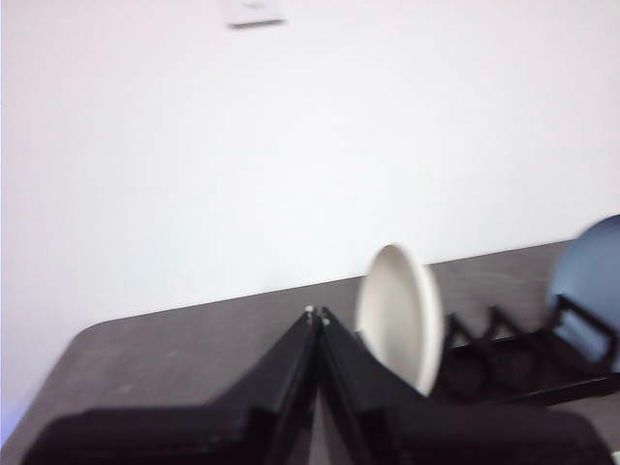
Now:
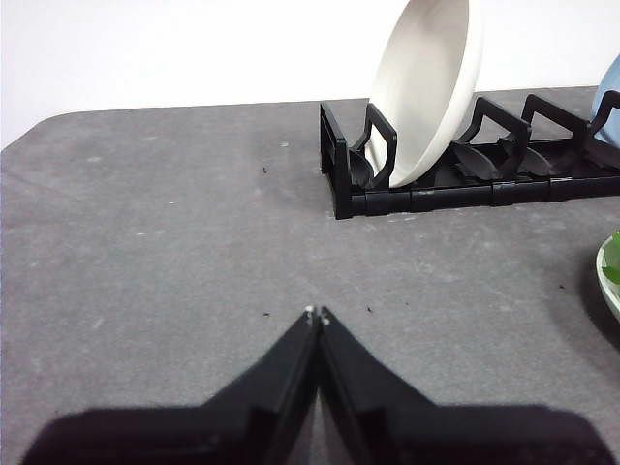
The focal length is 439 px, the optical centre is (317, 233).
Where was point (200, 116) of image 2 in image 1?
[214, 315]
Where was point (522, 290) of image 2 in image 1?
out of view
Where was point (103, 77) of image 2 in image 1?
[130, 288]
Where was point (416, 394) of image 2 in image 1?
on the gripper
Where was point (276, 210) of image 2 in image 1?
hidden
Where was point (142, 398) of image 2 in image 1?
out of view
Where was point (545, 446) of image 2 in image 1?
on the gripper
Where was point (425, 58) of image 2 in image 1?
[400, 294]
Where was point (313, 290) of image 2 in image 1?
out of view
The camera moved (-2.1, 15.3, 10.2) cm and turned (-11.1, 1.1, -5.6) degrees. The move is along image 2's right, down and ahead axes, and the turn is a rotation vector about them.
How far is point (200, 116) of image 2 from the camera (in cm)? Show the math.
In image 1: (214, 315)
Lens distortion: small
Corrected for the turn = (214, 315) rotated by (11.1, -1.1, 5.6) degrees = (203, 219)
Disparity in y = 219 - 116 = 103 px
Pixels from centre = 219 - 233 = -14 px
Depth = (focal length * move down - pixels from centre * move ahead) / disparity = (439 * 15.3 - (-14) * 10.2) / 103 = (6716.7 - (-142.8)) / 103 = 6859.5 / 103 = 66.6 cm
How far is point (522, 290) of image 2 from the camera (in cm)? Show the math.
In image 1: out of view, so can't triangulate
Depth by eye ~ 32.4 cm
